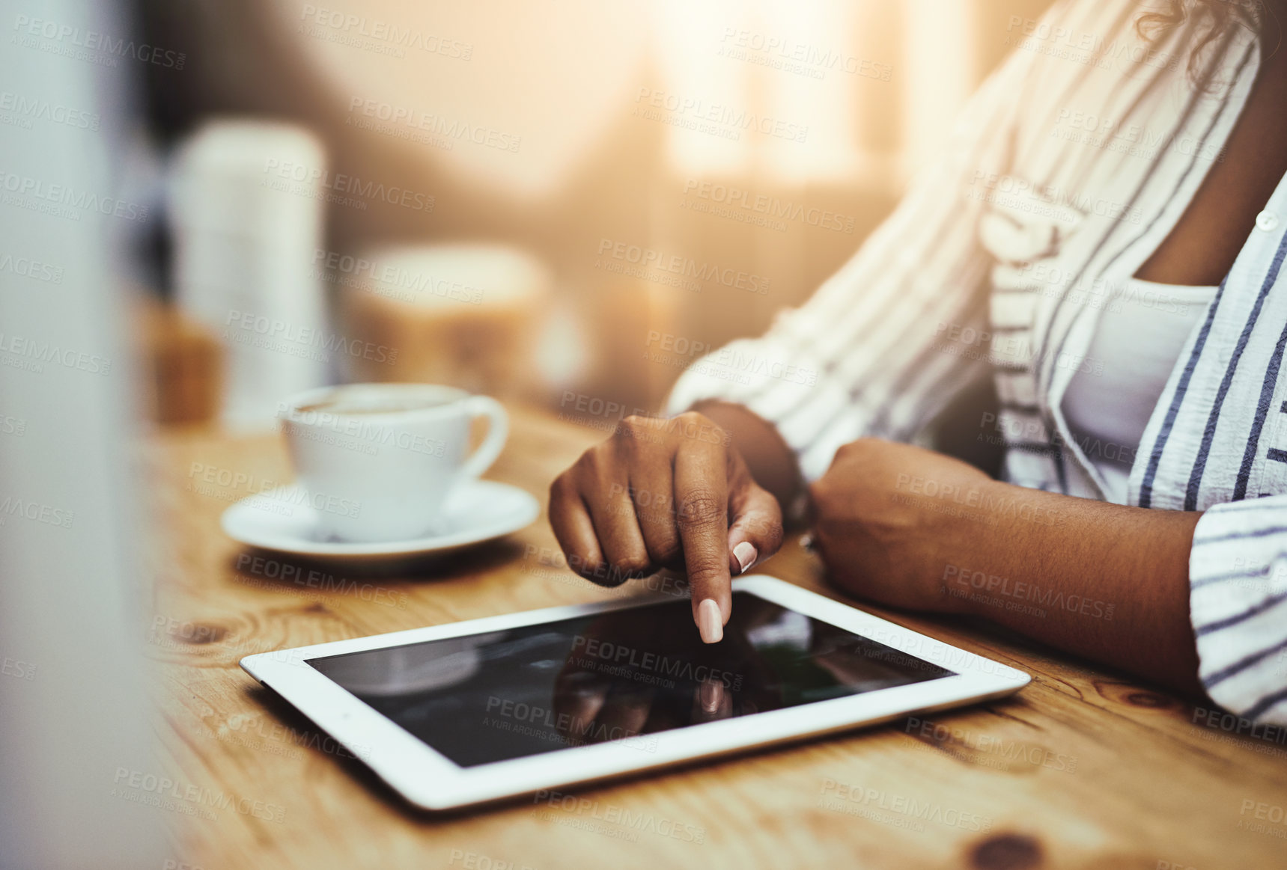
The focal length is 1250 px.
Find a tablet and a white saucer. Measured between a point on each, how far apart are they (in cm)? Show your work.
Tablet: at (614, 692), depth ≈ 44.6 cm
White saucer: at (302, 537), depth ≈ 63.3 cm
Difference across the image ≈ 16.6 cm
Depth difference = 63.3 - 44.6 = 18.7 cm
Total distance = √(difference across the image² + depth difference²) = √(16.6² + 18.7²) = 25.0 cm
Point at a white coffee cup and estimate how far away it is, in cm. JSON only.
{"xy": [386, 455], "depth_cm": 59.9}
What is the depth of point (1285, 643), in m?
0.436
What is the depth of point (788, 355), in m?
0.790
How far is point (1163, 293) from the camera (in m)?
0.640
